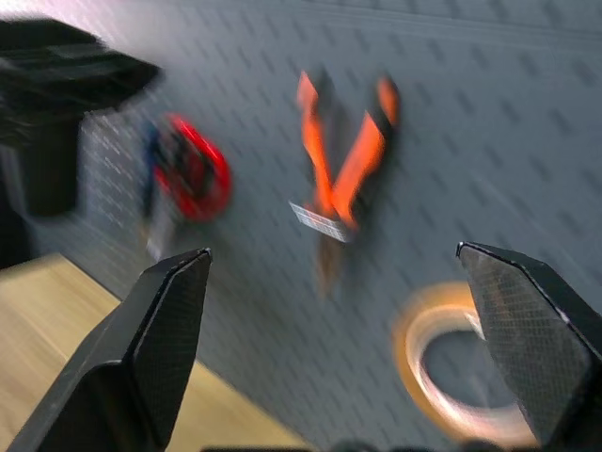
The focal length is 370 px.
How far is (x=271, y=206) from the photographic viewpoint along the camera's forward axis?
29.7cm

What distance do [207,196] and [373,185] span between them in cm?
15.8

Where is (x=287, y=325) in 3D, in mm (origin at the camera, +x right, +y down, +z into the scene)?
(-8, 85, 321)

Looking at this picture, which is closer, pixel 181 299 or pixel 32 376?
pixel 181 299

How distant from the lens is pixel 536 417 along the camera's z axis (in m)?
0.072

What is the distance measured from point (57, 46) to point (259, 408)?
352 millimetres

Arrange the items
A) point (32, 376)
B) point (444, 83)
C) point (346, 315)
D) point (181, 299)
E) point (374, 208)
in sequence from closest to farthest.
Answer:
1. point (181, 299)
2. point (444, 83)
3. point (374, 208)
4. point (346, 315)
5. point (32, 376)

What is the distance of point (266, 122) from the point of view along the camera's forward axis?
0.279 m

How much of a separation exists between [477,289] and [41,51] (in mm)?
211

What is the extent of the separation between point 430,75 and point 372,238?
10.5 centimetres

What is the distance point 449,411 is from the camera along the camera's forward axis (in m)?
0.246

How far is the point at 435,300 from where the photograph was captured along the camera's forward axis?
0.776 feet

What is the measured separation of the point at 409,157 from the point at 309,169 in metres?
0.072

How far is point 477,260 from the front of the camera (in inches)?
3.80

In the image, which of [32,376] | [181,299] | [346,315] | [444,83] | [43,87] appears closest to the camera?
[181,299]

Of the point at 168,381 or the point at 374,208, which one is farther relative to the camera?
the point at 374,208

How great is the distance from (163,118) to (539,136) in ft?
0.976

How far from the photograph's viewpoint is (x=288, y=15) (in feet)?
0.810

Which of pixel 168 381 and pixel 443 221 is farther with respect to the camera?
pixel 443 221

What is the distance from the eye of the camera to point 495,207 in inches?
8.02

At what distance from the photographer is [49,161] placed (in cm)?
19.0

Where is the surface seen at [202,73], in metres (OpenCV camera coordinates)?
(-0.077, -0.125, 0.303)

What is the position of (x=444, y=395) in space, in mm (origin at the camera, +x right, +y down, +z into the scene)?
(100, 114, 248)
